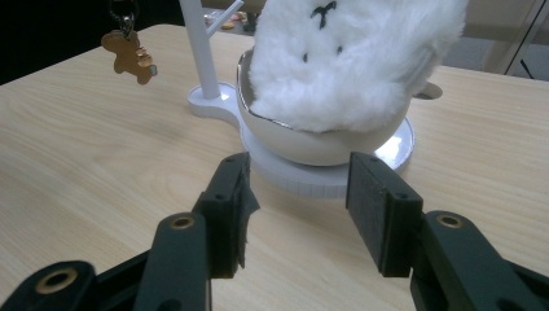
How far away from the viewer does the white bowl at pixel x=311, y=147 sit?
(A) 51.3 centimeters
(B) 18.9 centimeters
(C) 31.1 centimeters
(B) 18.9 centimeters
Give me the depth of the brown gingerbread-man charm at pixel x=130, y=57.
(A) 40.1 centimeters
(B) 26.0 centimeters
(B) 26.0 centimeters
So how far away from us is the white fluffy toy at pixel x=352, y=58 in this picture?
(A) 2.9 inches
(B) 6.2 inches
(B) 6.2 inches
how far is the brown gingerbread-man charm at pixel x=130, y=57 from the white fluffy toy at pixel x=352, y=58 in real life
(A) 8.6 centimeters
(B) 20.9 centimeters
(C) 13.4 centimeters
(B) 20.9 centimeters
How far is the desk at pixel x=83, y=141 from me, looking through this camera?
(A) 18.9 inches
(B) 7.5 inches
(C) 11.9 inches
(C) 11.9 inches
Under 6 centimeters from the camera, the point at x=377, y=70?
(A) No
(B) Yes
(A) No
